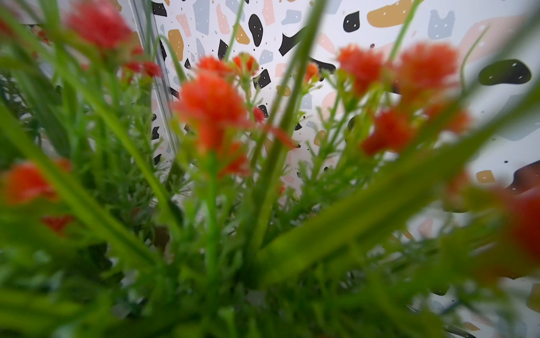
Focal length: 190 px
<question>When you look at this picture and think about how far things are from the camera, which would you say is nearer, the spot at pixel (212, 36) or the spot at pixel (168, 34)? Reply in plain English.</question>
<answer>The spot at pixel (212, 36), by the look of it.</answer>
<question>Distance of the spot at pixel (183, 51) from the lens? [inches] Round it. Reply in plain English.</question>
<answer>Its depth is about 17 inches.</answer>
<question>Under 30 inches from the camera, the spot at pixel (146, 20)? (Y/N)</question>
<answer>Y</answer>
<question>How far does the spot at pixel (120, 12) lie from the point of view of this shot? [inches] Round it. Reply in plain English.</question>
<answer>Looks like 15 inches.</answer>
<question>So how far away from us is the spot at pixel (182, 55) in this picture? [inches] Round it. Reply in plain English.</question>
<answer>The camera is 17 inches from the spot at pixel (182, 55).</answer>
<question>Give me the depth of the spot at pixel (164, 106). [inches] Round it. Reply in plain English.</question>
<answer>The depth is 22 inches.</answer>
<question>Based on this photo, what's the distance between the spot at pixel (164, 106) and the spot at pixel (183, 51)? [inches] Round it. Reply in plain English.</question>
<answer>Roughly 7 inches.</answer>
